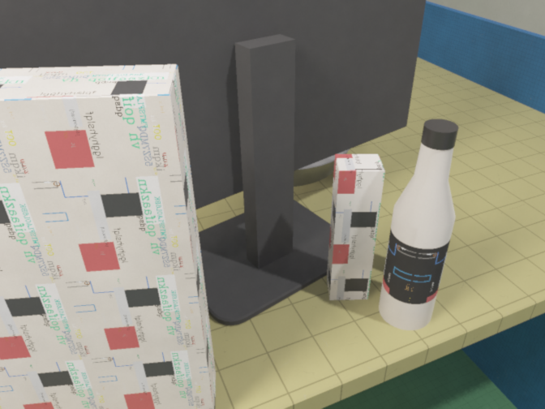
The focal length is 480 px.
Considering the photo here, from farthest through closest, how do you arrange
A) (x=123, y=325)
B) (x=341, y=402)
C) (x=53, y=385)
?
(x=341, y=402)
(x=53, y=385)
(x=123, y=325)

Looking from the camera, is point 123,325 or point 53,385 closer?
point 123,325

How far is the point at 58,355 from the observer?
1.222ft

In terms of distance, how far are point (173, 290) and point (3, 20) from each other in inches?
8.80

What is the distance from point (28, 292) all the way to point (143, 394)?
0.136 m

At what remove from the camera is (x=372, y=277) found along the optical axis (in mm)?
594

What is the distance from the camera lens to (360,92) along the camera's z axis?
60.8 centimetres

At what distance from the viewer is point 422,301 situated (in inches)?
19.62

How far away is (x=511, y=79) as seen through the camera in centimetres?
107.8

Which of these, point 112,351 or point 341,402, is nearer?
point 112,351

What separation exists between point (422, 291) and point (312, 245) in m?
0.180

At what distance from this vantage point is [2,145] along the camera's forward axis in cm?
27.6

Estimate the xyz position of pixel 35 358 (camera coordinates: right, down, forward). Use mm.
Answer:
(-179, 116, 372)

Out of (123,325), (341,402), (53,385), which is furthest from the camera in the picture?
(341,402)

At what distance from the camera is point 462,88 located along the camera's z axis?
1147mm

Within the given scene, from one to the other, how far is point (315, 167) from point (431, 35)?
0.772 m

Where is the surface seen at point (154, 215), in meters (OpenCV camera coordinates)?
(-0.075, 0.007, 0.310)

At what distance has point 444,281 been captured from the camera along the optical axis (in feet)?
1.924

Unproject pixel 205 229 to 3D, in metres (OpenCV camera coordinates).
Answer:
(-0.092, 0.034, 0.668)

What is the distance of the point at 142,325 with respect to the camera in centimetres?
36.3

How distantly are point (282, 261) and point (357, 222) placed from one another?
5.59 inches

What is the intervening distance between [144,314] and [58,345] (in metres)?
0.071
